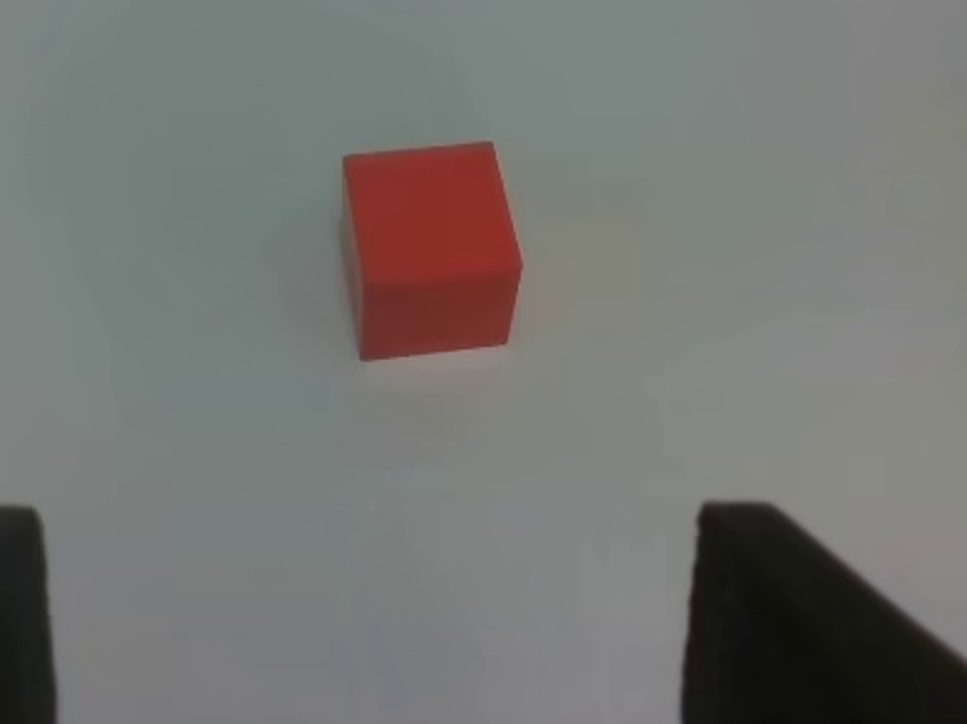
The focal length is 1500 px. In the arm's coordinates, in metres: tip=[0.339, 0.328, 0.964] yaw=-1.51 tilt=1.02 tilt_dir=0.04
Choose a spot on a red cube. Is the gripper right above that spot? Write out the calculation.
Red cube: at (427, 249)
Spot straight below the gripper: below the picture
Error right in the picture ≈ 0.025 m
Error up in the picture ≈ 0.144 m
Picture right, in the arm's axes = (cos(yaw), sin(yaw)) = (cos(-1.51), sin(-1.51)) = (0.061, -0.998)
Picture up, in the arm's axes = (-sin(yaw), cos(yaw)) = (0.998, 0.061)
Move = error right * picture right + error up * picture up = 0.025 * (0.061, -0.998) + 0.144 * (0.998, 0.061) = (0.145, -0.016) m
New position = tip + move = (0.339, 0.328) + (0.145, -0.016) = (0.484, 0.312) m
Length of the move = sqrt(0.145^2 + (-0.016)^2) = 0.146 m
Lined up (within 0.02 m)? 0.146 >= 0.02, so no
